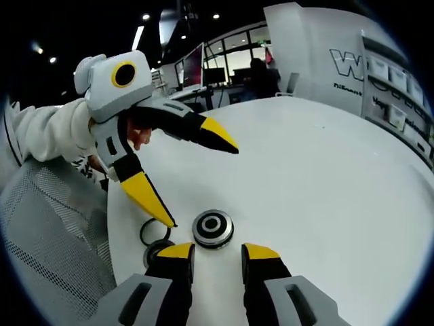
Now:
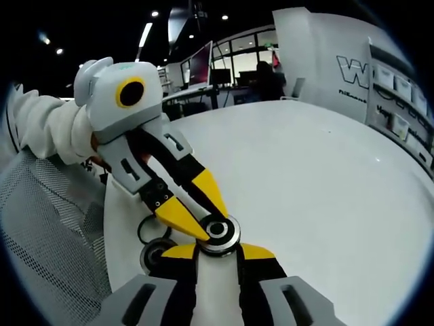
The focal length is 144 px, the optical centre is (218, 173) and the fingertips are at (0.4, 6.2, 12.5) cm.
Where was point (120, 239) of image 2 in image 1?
[124, 242]
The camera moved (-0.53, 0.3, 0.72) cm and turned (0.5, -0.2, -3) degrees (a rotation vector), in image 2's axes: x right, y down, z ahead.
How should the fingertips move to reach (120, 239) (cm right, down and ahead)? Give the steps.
In image 1: (124, 242)
Lens distortion: too large to triangulate
Estimated depth ~ 13.4 cm
Right of the camera ~ -12.2 cm
Down from the camera ~ 8.2 cm
From the fingertips = (right, down, depth) - fingertips = (-12.2, 8.2, 13.4) - (0.4, 6.2, 12.5) = (-12.6, 2.0, 0.9) cm
Would closing now pinch that exact spot? no
